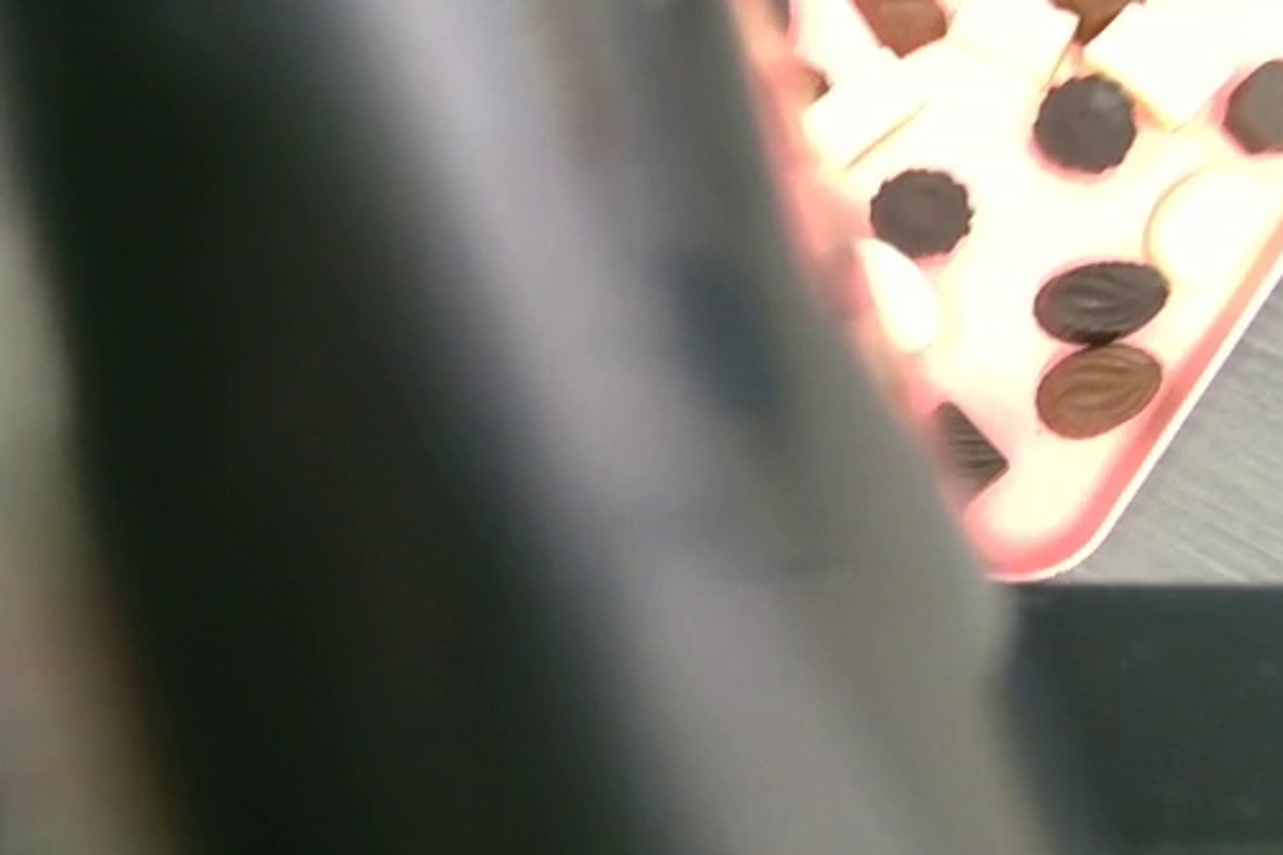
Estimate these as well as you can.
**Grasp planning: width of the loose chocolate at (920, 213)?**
2.8 centimeters

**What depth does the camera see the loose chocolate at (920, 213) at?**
30.3 centimeters

